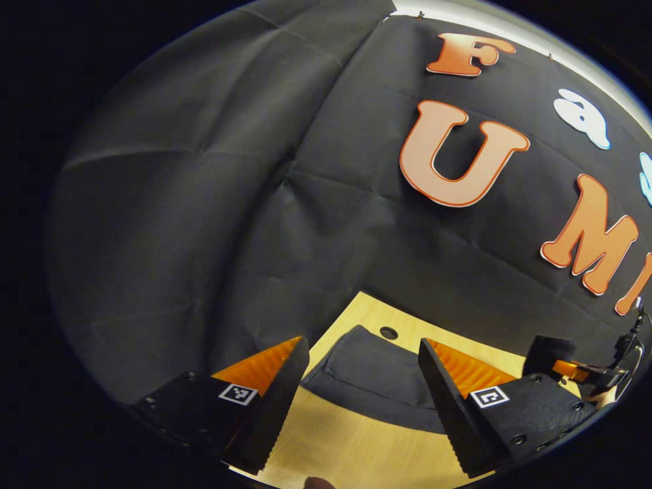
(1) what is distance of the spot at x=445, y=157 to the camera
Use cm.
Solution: Around 48.6cm
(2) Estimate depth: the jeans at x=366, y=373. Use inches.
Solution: Around 15.0in
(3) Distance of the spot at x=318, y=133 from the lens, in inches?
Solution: Around 21.8in
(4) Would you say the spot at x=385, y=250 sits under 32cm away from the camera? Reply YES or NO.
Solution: NO
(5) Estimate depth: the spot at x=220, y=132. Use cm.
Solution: Around 37.6cm
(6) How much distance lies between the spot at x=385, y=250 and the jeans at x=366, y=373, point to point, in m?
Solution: Around 0.434m
